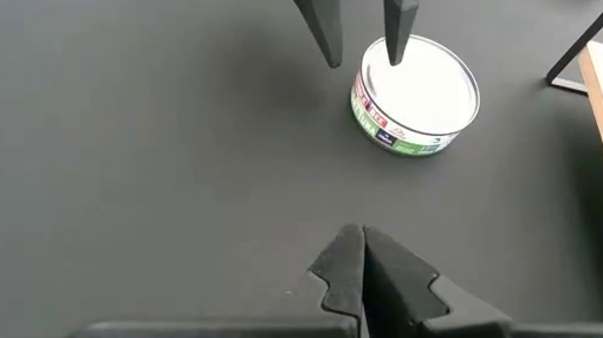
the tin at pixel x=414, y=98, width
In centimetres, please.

7.9

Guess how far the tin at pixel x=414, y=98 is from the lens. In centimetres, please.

24.4

